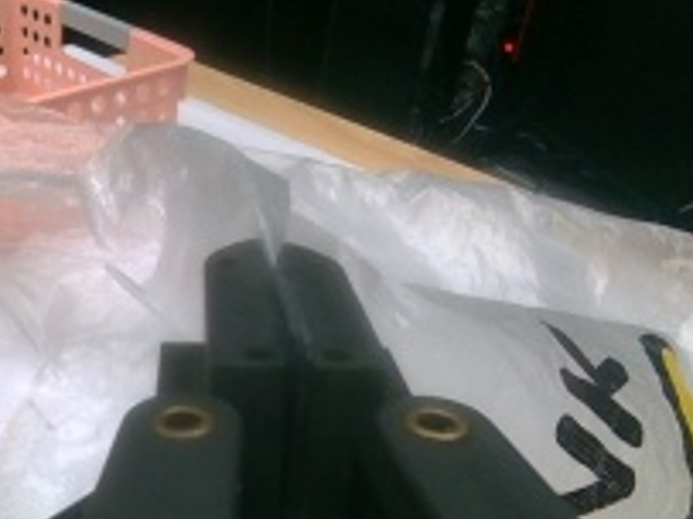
What's the camera depth reading for point (257,69)?
The camera is 5.0 ft from point (257,69).
Tell which is farther away: point (141,83) or point (271,510).
That's point (141,83).
Which is the closer of the two, point (483,104) or point (11,496)?
Point (11,496) is in front.
Based on this photo, what's the distance between point (11,496) and point (141,83)?
Roughly 0.8 ft.
Looking at this photo, what's the depth of point (257,76)?
Maybe 5.0 ft.
Guess how far point (643,83) is from the lens.
Maybe 5.4 ft.
How far from point (271,510) is point (257,76)?
Best guess: 5.0 ft.
Could you work out the distance between point (643,83) and point (483,104)?
It comes to 1.2 ft.
